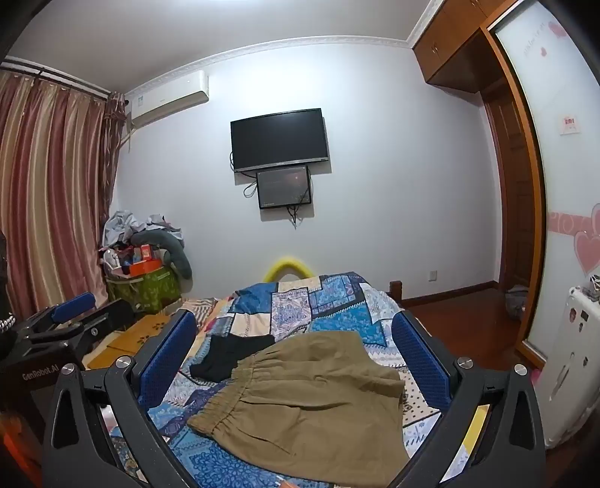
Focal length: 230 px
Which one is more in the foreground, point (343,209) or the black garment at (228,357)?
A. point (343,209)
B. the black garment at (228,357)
B
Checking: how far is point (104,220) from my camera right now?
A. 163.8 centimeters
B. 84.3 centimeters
A
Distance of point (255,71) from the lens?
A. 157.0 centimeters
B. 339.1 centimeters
A
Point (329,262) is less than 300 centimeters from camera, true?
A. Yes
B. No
A
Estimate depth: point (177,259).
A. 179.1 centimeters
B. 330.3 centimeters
A
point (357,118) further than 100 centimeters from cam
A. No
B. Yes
B
